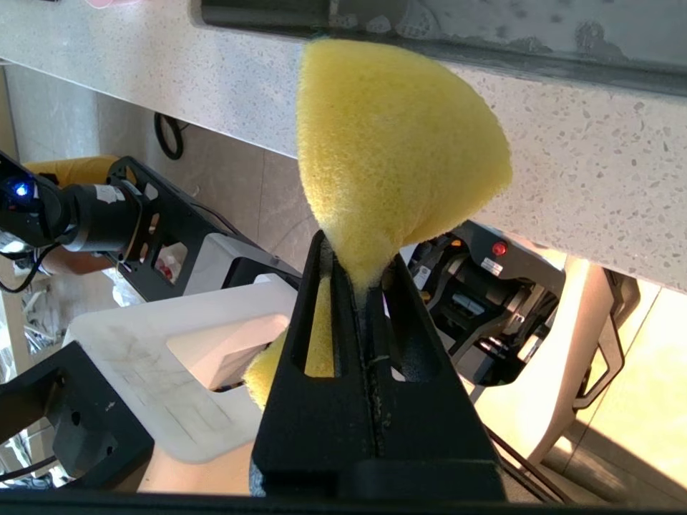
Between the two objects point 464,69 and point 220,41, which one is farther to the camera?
point 220,41

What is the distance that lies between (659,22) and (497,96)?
21.1 centimetres

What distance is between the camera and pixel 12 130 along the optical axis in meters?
3.06

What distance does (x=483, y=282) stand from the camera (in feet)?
3.42

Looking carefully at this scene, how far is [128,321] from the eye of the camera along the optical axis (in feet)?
1.03

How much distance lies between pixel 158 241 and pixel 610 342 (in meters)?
0.84

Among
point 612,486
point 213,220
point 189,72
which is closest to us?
point 189,72

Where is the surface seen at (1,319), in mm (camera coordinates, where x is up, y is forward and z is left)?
(-175, 1226, 966)

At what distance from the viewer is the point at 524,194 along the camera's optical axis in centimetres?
31.3

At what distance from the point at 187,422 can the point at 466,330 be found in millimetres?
822

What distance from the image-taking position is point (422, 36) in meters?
0.53

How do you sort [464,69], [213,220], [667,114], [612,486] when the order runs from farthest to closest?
[612,486]
[213,220]
[464,69]
[667,114]

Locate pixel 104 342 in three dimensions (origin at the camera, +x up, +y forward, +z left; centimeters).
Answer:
(-5.4, 28.4, 15.4)

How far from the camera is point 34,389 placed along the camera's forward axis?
257 mm

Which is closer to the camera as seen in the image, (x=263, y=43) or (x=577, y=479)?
(x=263, y=43)

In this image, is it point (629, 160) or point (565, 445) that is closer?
point (629, 160)

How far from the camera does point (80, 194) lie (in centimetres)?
53.4

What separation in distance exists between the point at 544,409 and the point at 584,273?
1.024 ft

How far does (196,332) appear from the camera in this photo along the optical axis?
34.3 centimetres

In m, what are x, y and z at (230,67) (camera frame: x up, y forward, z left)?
(0.186, 0.442, 0.111)

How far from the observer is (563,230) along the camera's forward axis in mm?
304

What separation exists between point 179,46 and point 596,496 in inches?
53.53

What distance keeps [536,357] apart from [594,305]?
15.8 cm
